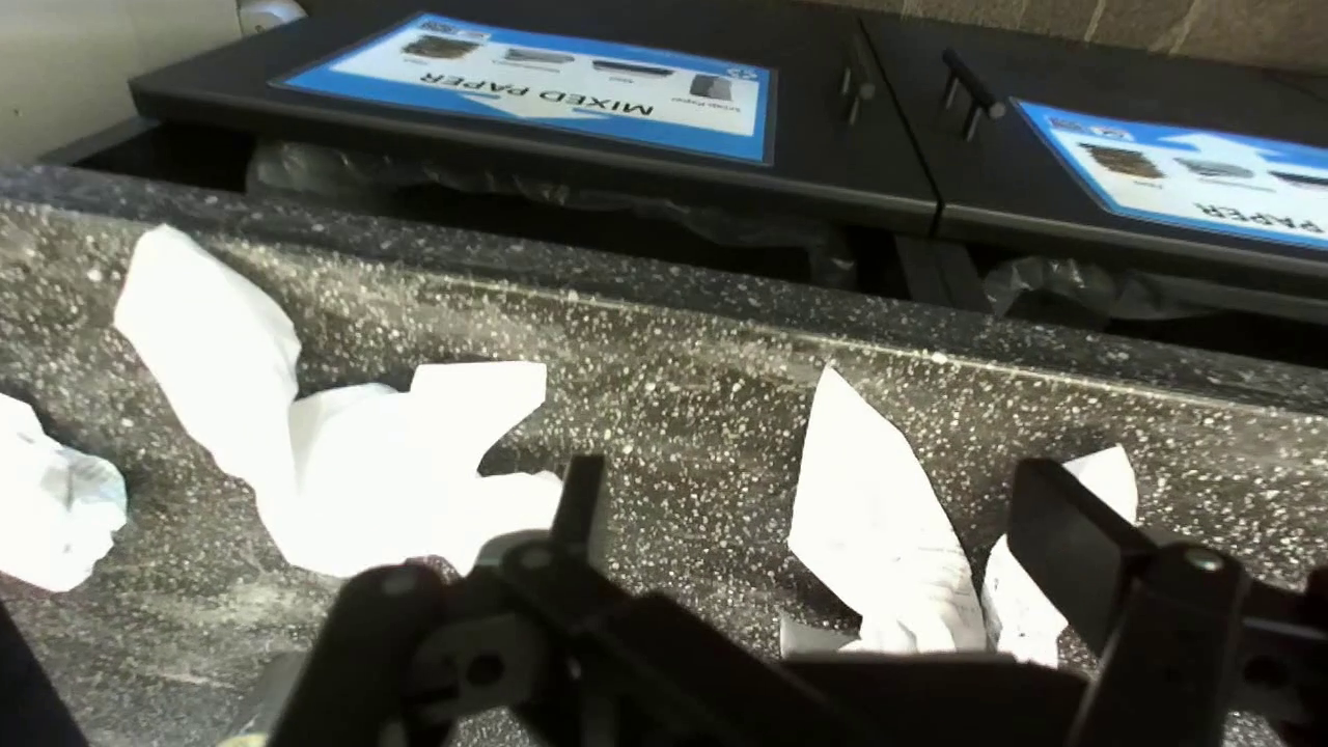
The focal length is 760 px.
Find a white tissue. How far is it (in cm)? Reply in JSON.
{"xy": [62, 486], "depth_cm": 31.0}
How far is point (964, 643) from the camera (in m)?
0.276
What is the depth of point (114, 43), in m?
0.812
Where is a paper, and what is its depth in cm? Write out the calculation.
Location: (874, 541)
Opposite edges: (802, 561), (934, 494)
Apparent span = sqrt((934 - 802)^2 + (561 - 494)^2) = 148 px
Real span: about 5.5 cm
Distance from the camera = focal length * real span / apparent span = 760 * 5.5 / 148 = 28.2 cm
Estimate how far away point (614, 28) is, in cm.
65.1
